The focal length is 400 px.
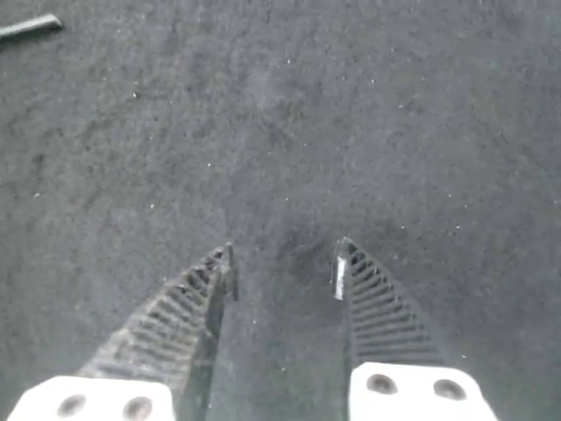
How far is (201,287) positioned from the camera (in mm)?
106

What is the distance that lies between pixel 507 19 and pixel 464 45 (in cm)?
1.9

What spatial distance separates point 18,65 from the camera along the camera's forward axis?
0.15m

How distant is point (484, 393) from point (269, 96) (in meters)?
0.13

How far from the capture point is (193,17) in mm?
147

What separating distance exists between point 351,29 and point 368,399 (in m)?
0.12

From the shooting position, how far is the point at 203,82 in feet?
0.48

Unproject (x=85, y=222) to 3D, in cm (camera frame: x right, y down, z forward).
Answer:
(-7.0, 0.7, 14.7)

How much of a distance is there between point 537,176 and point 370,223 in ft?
0.21

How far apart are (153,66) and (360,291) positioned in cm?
10.8

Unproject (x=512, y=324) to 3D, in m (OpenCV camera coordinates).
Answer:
(0.086, 0.044, 0.145)

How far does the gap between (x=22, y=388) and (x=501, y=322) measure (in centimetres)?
17.7

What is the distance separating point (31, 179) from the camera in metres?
0.15

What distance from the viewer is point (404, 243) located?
0.15 meters

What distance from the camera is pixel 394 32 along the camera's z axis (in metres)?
0.15

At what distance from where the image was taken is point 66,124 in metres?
0.15

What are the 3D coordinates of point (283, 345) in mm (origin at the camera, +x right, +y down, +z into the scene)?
(3, 51, 145)

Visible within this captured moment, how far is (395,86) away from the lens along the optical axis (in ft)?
0.48
